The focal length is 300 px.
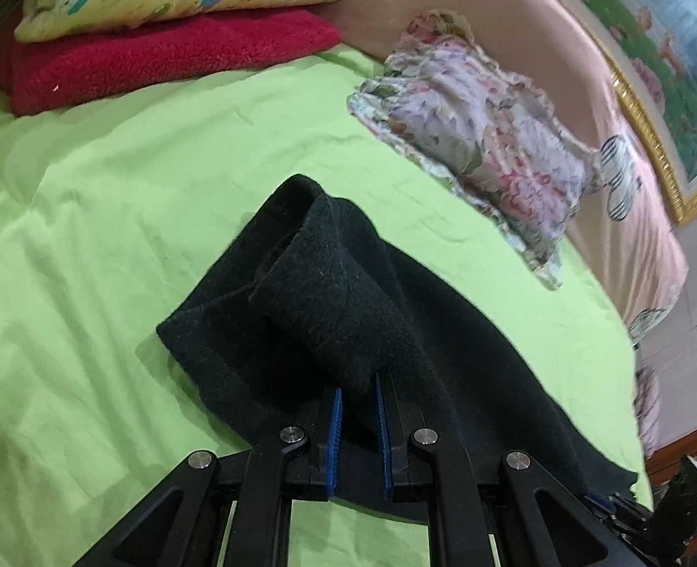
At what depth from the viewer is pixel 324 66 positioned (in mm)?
366

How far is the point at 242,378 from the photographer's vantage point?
0.11 m

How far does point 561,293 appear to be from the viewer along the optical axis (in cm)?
46.9

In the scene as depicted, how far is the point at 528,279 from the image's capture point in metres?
0.40

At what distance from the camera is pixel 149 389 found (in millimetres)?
101

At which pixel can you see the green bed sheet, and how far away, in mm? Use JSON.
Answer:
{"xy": [119, 214], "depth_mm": 126}

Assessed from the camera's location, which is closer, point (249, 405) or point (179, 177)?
point (249, 405)

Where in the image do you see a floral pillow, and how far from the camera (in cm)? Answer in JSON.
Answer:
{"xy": [488, 136], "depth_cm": 36.4}

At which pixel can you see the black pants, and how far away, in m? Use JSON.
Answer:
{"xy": [365, 323], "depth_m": 0.114}

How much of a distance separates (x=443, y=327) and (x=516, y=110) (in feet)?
1.33

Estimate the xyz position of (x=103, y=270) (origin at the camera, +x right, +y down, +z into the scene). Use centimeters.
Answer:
(-11.7, -0.8, 10.9)

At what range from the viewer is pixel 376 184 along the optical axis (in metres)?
0.28

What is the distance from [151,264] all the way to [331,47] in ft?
1.50

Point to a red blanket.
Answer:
[168,58]

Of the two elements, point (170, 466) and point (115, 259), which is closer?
point (170, 466)

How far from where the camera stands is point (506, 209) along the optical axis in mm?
410

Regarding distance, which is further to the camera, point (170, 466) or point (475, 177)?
point (475, 177)

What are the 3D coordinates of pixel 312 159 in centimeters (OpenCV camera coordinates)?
(-3.2, -10.8, 24.5)

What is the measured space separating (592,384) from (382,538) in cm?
48.9

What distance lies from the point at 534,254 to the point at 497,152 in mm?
188

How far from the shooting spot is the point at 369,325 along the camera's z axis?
115 mm
